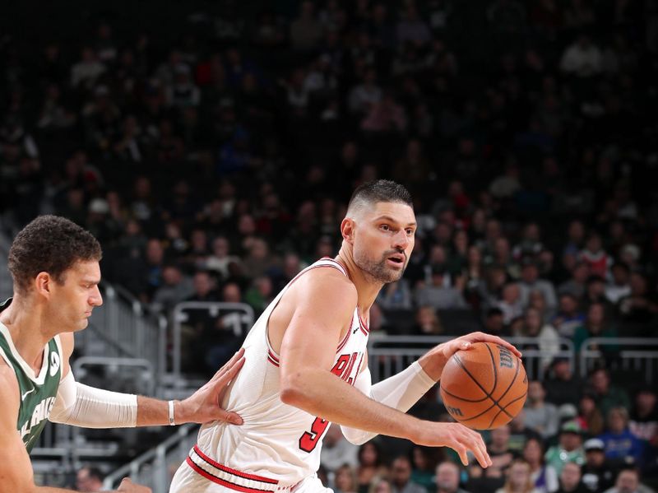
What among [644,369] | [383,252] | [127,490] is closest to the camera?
[127,490]

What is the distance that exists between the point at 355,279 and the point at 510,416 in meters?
0.91

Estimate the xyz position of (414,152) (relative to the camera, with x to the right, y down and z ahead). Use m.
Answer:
(1.23, -1.35, 14.41)

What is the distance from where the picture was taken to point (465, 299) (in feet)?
39.0

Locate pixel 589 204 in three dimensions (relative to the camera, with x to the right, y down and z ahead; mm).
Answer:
(3721, -600, 14344)

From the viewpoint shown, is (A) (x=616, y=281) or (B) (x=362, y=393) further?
(A) (x=616, y=281)

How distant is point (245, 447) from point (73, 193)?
9009mm

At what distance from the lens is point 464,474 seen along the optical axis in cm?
977

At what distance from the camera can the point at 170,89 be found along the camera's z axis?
15266 millimetres

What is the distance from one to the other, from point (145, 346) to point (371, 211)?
23.7 feet

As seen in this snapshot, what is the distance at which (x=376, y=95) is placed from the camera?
50.9ft

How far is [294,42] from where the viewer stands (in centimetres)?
1658

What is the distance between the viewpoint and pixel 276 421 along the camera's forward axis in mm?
4172

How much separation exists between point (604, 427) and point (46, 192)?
755 cm

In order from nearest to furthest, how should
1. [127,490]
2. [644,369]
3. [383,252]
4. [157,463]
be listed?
[127,490], [383,252], [157,463], [644,369]

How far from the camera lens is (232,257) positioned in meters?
12.2

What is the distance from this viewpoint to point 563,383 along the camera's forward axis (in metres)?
10.6

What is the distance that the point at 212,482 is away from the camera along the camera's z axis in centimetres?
420

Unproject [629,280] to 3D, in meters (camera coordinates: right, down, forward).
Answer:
(3.73, 0.42, 12.44)

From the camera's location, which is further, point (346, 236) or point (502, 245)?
point (502, 245)

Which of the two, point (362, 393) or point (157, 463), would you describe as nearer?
point (362, 393)

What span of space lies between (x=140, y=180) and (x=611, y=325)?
20.8 ft

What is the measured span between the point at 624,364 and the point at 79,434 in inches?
235
